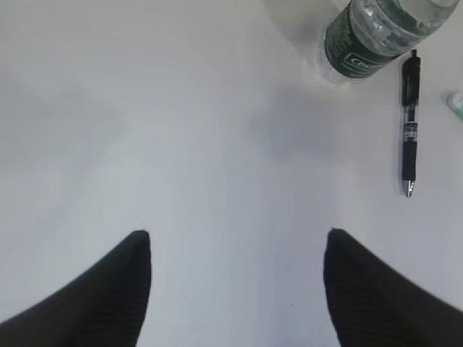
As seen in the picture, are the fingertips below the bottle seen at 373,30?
yes
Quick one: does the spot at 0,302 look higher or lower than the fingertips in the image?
lower
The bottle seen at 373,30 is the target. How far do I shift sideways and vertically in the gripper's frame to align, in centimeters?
9.8 centimeters to the right / 6.8 centimeters up
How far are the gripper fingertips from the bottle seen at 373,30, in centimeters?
21.1 centimeters
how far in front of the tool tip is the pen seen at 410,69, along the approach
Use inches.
10.4 inches
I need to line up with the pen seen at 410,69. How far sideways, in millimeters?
173 millimeters to the right
